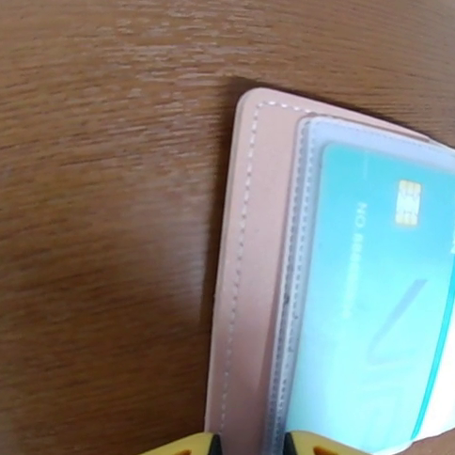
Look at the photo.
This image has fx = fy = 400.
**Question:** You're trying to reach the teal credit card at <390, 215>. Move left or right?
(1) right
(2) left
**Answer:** 1

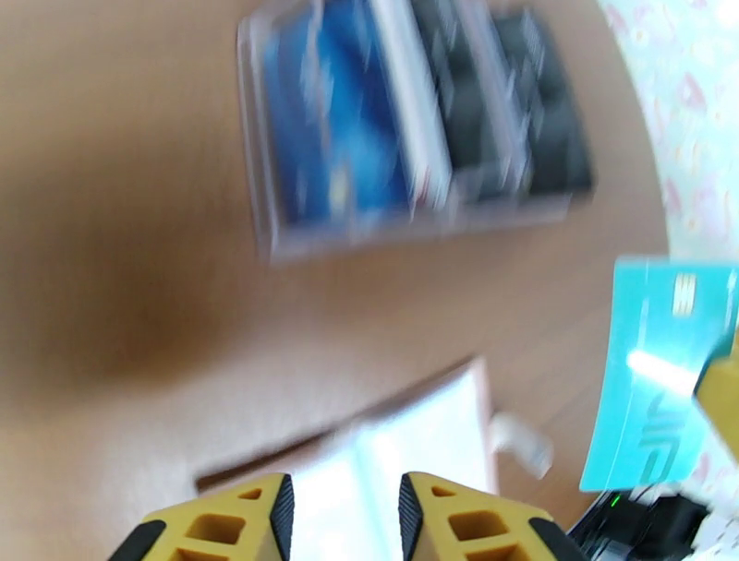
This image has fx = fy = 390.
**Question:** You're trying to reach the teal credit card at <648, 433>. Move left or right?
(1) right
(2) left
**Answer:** 1

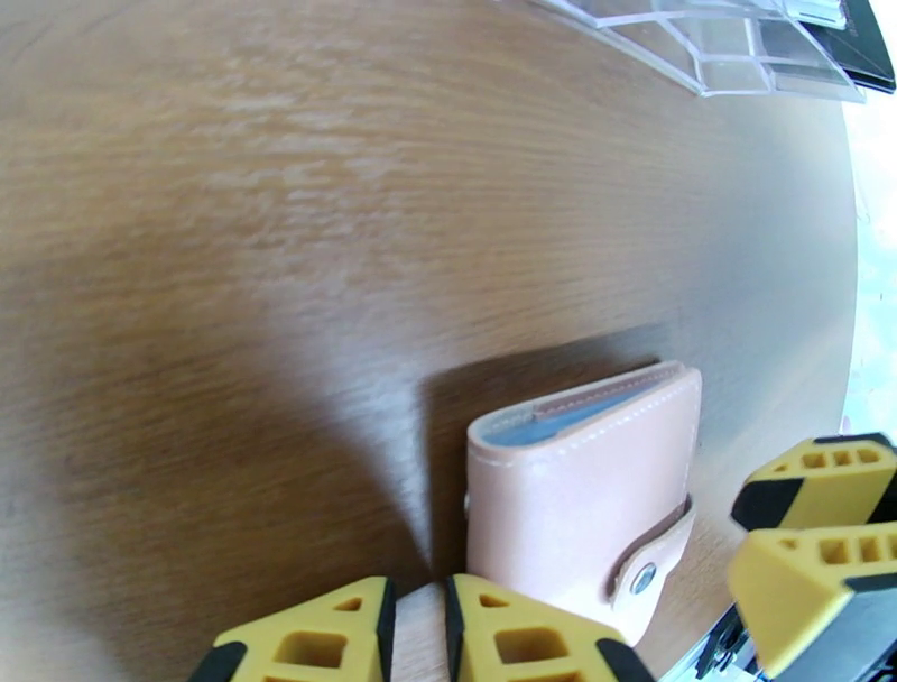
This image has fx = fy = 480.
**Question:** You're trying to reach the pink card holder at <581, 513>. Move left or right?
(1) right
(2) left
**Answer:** 1

